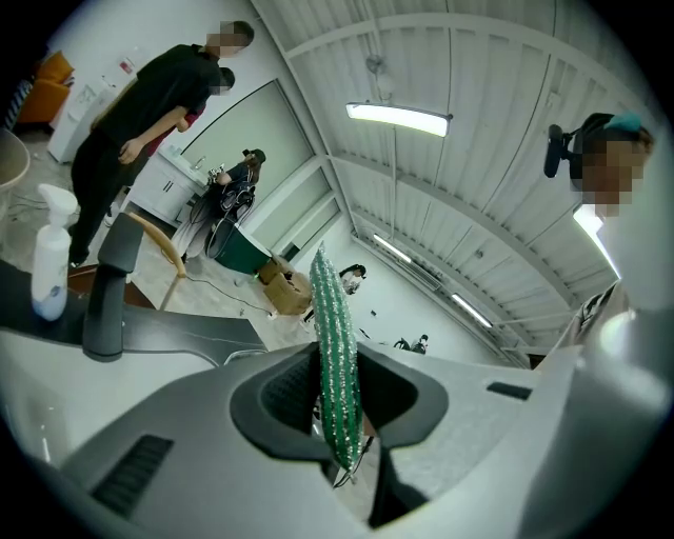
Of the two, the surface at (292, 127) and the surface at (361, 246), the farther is the surface at (361, 246).
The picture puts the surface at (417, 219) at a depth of 2.79 m.
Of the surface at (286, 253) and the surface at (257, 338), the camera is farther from the surface at (286, 253).
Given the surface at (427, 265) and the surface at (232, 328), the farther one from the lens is the surface at (427, 265).
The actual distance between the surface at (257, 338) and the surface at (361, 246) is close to 4.75 m.
